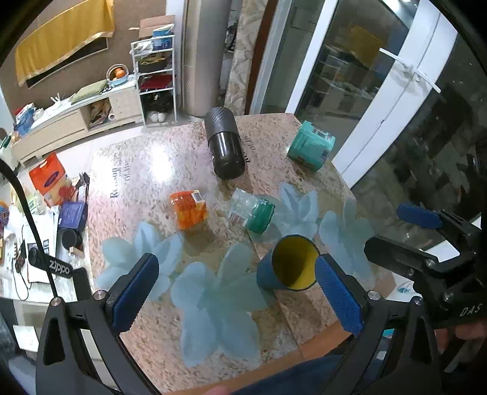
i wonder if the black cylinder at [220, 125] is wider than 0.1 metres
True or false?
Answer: false
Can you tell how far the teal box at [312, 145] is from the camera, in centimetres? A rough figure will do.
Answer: about 40 centimetres
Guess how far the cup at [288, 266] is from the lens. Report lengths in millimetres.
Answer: about 301 millimetres
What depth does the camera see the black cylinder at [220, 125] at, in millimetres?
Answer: about 387 millimetres
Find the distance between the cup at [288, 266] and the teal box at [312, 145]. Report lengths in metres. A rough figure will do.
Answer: about 0.27 metres
